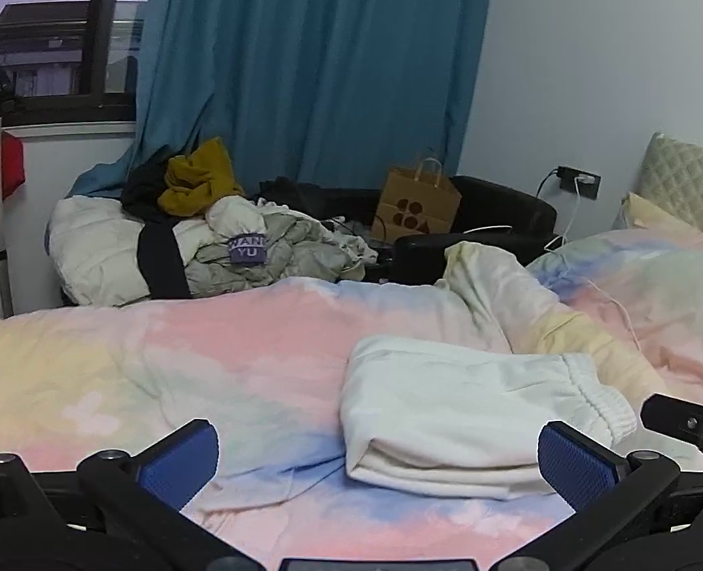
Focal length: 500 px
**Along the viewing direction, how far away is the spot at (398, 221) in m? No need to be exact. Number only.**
2.0

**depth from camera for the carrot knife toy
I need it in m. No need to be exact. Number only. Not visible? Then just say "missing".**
missing

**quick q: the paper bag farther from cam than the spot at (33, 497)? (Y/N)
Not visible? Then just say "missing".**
Y

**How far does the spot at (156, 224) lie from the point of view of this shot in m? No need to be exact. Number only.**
1.4

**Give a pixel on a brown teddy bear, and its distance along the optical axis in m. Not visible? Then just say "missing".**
missing

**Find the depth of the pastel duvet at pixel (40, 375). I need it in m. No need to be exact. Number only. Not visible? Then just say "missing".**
0.6

